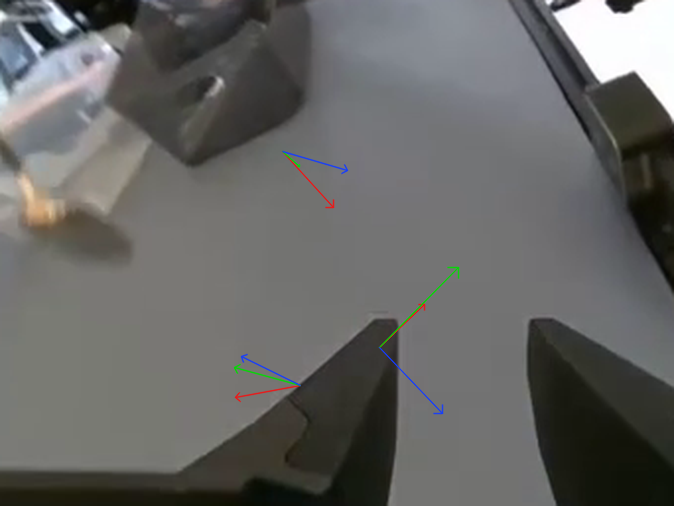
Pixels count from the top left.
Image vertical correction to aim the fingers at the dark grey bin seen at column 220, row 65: Up.
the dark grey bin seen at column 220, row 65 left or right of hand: Left.
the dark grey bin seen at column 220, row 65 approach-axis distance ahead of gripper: 15 in.
